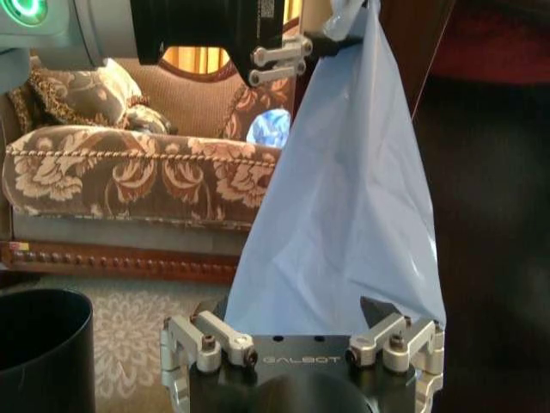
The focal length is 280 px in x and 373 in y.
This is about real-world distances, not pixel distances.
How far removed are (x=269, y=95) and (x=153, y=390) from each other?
121.0 cm

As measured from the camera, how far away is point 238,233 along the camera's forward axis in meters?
1.065

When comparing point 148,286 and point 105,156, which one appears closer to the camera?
point 105,156

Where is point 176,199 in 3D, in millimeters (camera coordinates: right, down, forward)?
(-336, -32, 928)

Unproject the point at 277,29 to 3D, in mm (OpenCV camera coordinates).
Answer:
(0, -110, 225)

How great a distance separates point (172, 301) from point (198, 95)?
104.5 cm

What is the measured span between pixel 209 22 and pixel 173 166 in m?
0.772

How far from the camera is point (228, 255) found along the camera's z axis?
42.52 inches

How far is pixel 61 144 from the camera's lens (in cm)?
87.8

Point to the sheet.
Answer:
(344,188)

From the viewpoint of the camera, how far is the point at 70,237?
3.230 feet

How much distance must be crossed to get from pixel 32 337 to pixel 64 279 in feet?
2.034

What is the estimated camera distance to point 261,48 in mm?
224

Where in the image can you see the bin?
(43,353)

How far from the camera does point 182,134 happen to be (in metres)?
1.684

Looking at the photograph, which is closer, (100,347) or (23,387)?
(23,387)

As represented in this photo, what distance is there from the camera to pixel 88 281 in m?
1.122

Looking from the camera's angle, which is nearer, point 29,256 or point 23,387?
point 23,387

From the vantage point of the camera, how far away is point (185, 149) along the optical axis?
3.111 feet
